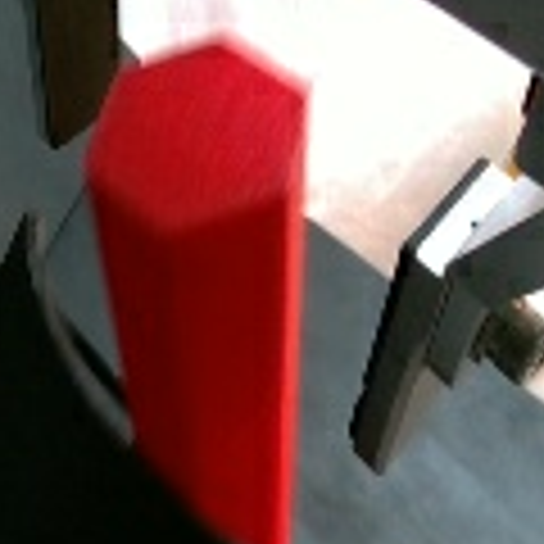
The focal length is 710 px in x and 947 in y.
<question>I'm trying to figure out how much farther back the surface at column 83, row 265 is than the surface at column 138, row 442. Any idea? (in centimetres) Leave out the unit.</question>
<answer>33.8</answer>
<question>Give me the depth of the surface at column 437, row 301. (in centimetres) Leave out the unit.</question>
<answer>11.7</answer>
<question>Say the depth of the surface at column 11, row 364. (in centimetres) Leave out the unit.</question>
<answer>17.9</answer>
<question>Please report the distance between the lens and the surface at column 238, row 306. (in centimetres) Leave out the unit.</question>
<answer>12.6</answer>
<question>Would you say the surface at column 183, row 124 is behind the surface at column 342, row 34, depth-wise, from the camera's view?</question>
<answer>No</answer>
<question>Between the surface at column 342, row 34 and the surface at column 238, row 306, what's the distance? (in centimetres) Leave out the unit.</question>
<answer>58.7</answer>
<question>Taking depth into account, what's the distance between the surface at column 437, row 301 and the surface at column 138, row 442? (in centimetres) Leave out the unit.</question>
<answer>7.3</answer>
